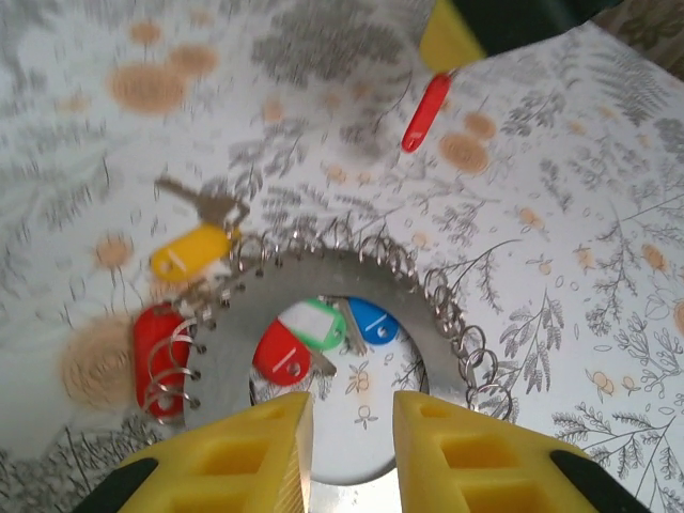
The camera defines the axes x forward, y right, z up. What's the position of the red tag relative to it in m?
(0.177, -0.079, -0.043)

What move, in m along the camera axes (x forward, y right, z up), would bring the gripper's fingertips exactly to the yellow-tagged key?
(0.117, -0.079, 0.037)

